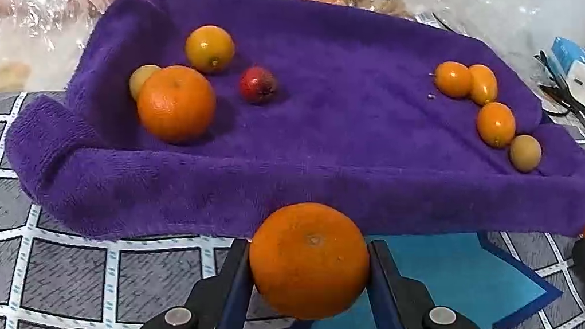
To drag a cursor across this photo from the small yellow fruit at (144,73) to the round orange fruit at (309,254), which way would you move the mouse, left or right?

right

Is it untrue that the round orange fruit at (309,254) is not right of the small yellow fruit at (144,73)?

yes

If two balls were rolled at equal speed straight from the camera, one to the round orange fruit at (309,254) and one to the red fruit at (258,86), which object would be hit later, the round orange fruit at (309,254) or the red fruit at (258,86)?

the red fruit

